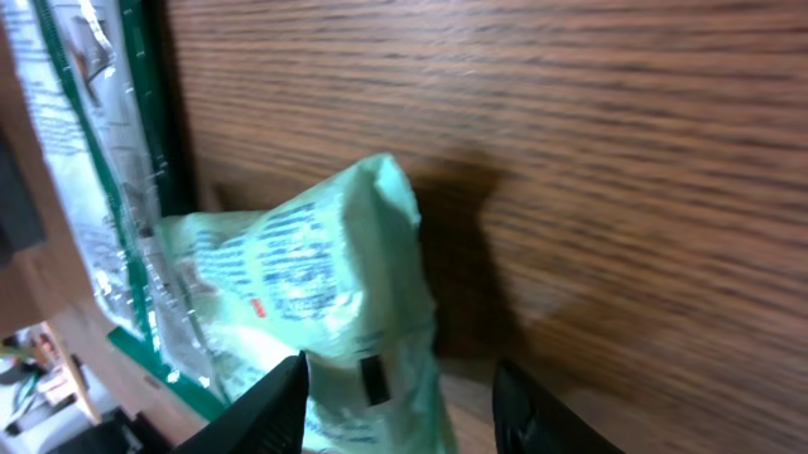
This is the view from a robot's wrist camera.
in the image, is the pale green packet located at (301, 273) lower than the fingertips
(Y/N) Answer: N.
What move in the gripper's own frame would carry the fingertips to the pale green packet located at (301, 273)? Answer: Left by 0.9 inches, then up by 1.0 inches, then forward by 0.2 inches.
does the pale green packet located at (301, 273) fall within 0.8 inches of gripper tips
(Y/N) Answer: N.
